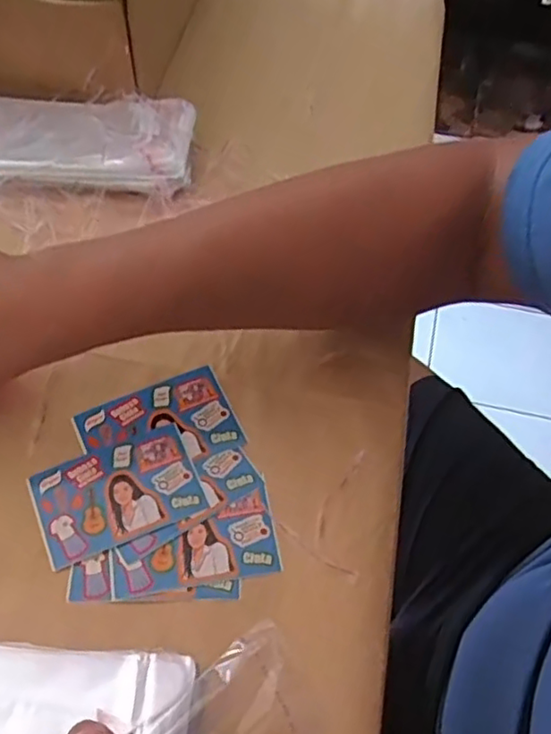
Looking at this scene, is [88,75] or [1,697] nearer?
[1,697]

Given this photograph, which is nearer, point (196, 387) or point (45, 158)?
point (196, 387)

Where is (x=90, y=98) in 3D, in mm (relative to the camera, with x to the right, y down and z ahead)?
(-147, -209, 521)

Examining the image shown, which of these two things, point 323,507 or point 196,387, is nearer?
point 323,507

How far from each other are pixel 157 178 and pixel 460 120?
1775 millimetres

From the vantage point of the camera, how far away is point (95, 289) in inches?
12.38

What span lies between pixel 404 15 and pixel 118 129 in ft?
1.164

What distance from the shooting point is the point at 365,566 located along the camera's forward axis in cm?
33.3

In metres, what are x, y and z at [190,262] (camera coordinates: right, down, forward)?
(-0.045, -0.053, 0.336)

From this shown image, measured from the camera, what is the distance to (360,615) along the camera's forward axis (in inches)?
12.41

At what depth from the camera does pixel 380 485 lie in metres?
0.366

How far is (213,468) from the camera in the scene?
0.363m

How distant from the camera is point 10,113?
51.2cm

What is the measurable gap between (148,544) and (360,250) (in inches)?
7.68

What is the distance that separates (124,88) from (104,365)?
0.790 ft

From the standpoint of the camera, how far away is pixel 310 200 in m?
0.339

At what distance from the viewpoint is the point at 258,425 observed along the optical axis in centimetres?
38.2

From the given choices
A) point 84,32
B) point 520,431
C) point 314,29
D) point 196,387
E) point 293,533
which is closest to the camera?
point 293,533

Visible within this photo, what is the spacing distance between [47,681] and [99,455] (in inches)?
4.94

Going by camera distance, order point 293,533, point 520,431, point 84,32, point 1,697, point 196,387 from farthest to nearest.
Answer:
1. point 520,431
2. point 84,32
3. point 196,387
4. point 293,533
5. point 1,697

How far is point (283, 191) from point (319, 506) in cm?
17.1

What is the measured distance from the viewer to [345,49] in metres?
0.709

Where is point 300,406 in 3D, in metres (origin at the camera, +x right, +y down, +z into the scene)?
(0.015, 0.026, 0.389)
